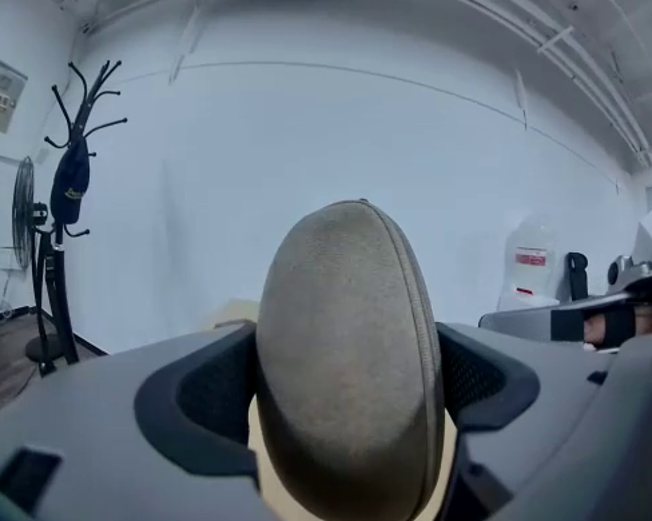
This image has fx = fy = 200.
Question: Would the point at (195, 313) be more than 2 ft from the camera in this shot?
Answer: yep

Question: Is the camera more than 3 ft away from the point at (456, 209)?
Answer: yep

Question: Quick one: depth of the point at (249, 305)?
Answer: around 3.7 ft

Question: Camera distance of the point at (480, 287)?
Answer: around 4.2 ft

